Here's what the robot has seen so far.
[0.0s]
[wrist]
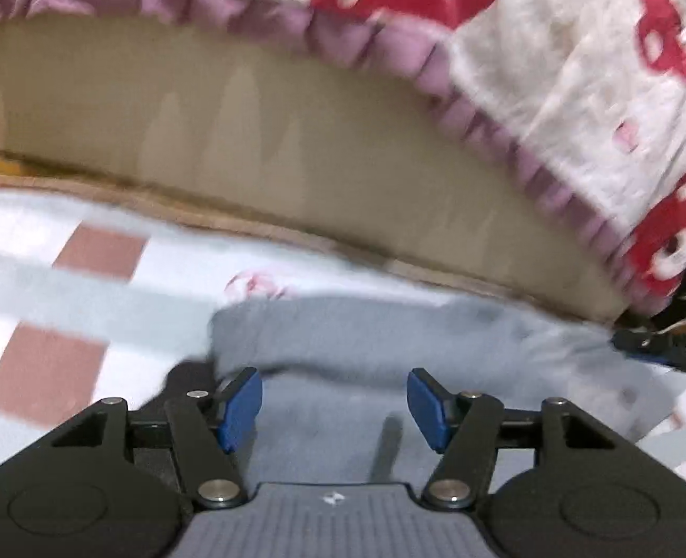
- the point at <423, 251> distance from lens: 19.1in
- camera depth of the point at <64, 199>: 12.0in
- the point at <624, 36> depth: 13.1in
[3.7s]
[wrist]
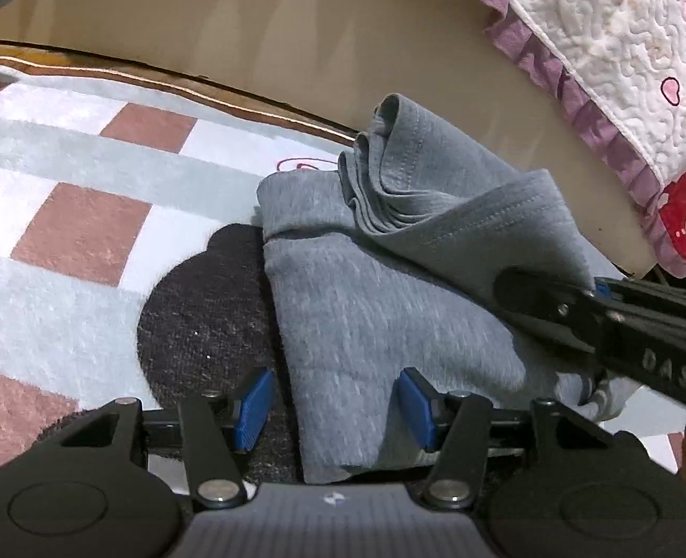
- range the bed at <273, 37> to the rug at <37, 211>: 11.3in
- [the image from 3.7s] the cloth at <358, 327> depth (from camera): 6.2in
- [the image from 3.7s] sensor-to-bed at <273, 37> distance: 13.6in
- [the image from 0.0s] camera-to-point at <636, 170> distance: 16.0in
